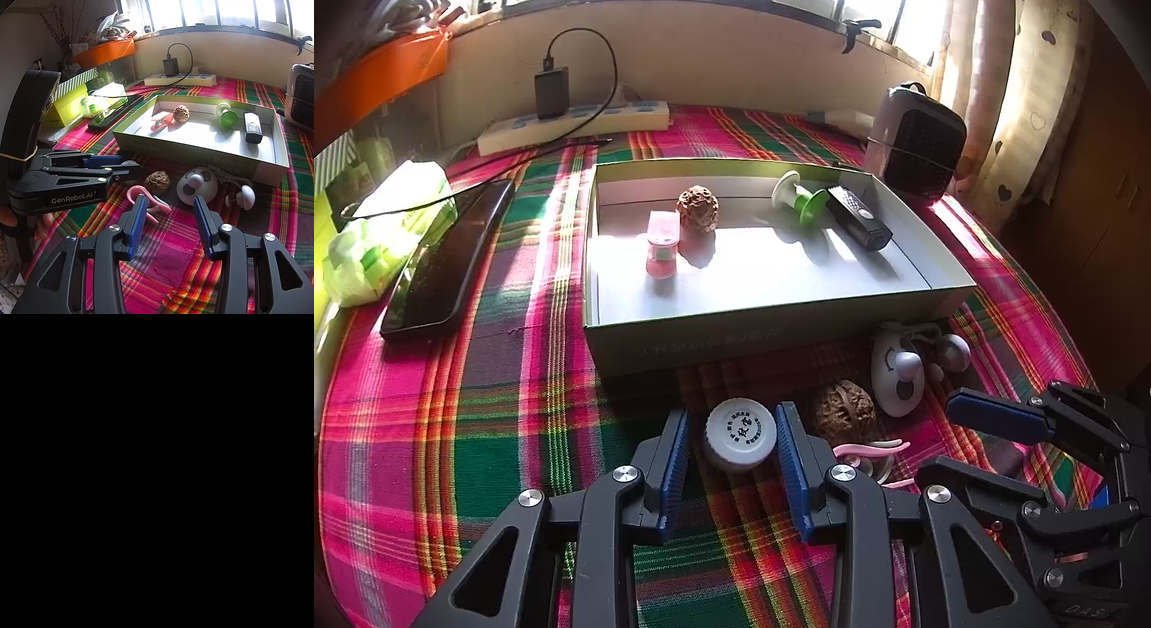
the open box at 194,150 vs the spot at 210,82 farther - The spot at 210,82
the walnut at 157,182 camera range - 0.156 m
the spot at 271,61 depth value - 0.324 m
depth reading for the spot at 124,203 - 0.168 m
